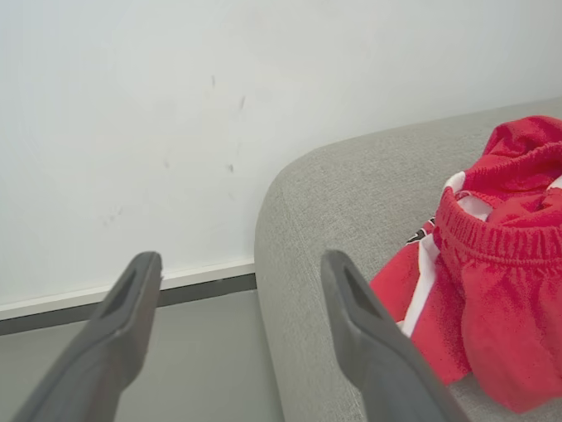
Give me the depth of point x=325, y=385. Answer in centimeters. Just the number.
25.3

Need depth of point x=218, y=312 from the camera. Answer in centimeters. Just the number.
68.7

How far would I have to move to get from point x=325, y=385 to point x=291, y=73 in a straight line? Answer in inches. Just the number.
15.9

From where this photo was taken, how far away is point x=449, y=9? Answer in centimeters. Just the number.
52.3

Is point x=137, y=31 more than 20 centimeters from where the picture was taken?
Yes.

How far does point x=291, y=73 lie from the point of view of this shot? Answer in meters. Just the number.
0.535

